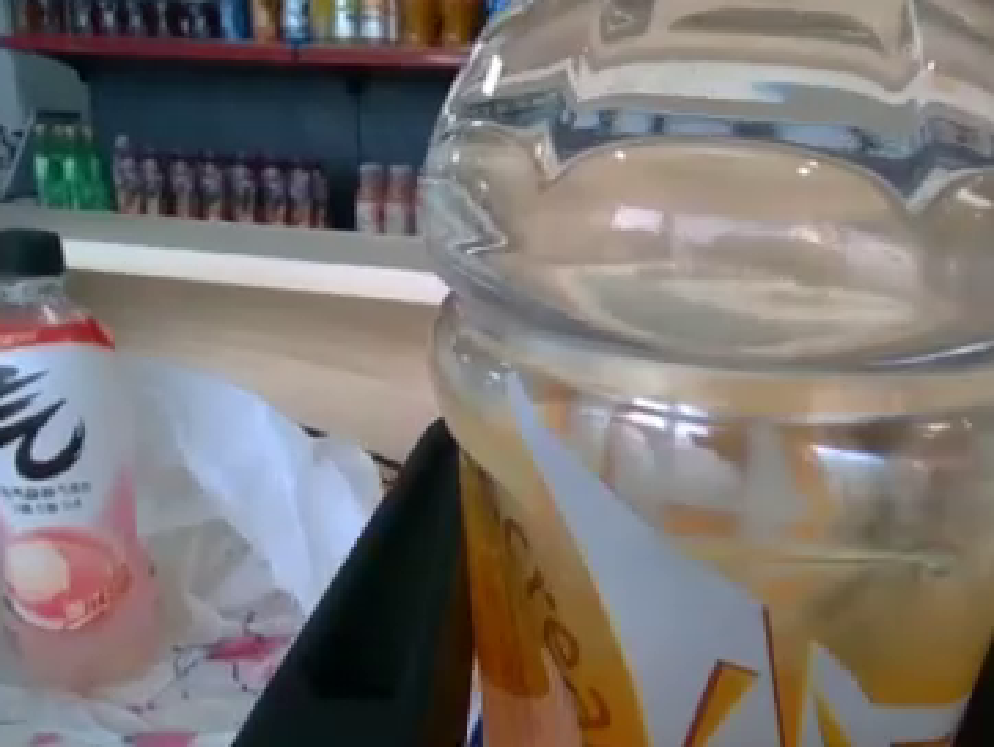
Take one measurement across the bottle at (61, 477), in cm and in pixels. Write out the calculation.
True size ~ 20.9 cm
Edge pixels: (4, 231), (109, 683)
Size in the image = sqrt((109 - 4)**2 + (683 - 231)**2) = 464 px
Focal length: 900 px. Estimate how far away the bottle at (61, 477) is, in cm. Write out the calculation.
Depth = focal length * true size / size in the image = 900 * 20.9 / 464 = 40.5 cm
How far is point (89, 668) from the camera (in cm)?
41.9
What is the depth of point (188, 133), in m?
2.035
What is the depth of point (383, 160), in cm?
200.6
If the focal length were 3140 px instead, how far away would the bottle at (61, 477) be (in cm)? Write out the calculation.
Depth = focal length * true size / size in the image = 3140 * 20.9 / 464 = 141.4 cm
